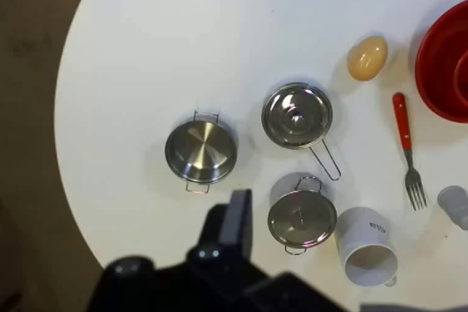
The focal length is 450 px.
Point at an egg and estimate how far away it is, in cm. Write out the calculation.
Position in the image: (368, 58)
Edge pixels: (350, 75), (386, 40)
Size in the image = sqrt((386 - 350)^2 + (75 - 40)^2) = 50 px
Real size: about 6.4 cm
Depth = focal length * real size / size in the image = 450 * 6.4 / 50 = 57.6 cm
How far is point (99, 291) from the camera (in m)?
0.100
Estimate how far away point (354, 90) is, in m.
0.639
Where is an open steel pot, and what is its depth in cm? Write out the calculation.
Position in the image: (201, 151)
Edge pixels: (180, 124), (224, 178)
Size in the image = sqrt((224 - 180)^2 + (178 - 124)^2) = 70 px
Real size: about 10.1 cm
Depth = focal length * real size / size in the image = 450 * 10.1 / 70 = 64.9 cm
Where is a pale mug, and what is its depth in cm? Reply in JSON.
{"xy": [368, 248], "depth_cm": 72.0}
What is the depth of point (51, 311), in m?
1.818
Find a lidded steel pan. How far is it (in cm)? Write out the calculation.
Position in the image: (297, 116)
Edge pixels: (296, 149), (328, 99)
Size in the image = sqrt((328 - 296)^2 + (149 - 99)^2) = 59 px
Real size: about 8.3 cm
Depth = focal length * real size / size in the image = 450 * 8.3 / 59 = 63.3 cm
